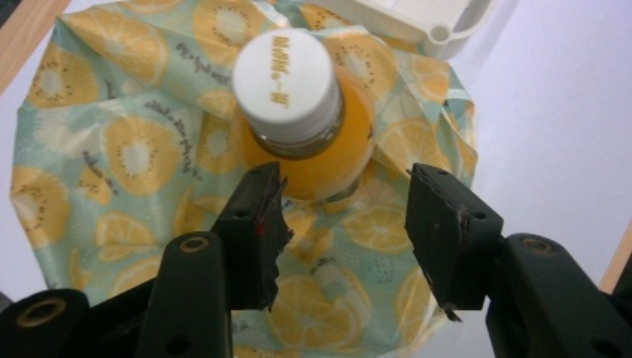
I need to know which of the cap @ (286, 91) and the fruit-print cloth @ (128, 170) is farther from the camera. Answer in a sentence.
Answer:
In terms of distance to the camera, between the cap @ (286, 91) and the fruit-print cloth @ (128, 170) the larger belongs to the fruit-print cloth.
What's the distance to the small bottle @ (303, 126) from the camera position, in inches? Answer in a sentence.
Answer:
From the lens, the small bottle @ (303, 126) is about 3.7 in away.
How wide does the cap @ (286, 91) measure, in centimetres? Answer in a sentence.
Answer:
A gripper closing on the cap @ (286, 91) needs an opening of about 2.8 cm.
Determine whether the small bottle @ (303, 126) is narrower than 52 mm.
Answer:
Yes
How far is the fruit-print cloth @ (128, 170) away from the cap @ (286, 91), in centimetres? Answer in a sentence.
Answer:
distance from the fruit-print cloth @ (128, 170) to the cap @ (286, 91) is roughly 15.1 cm
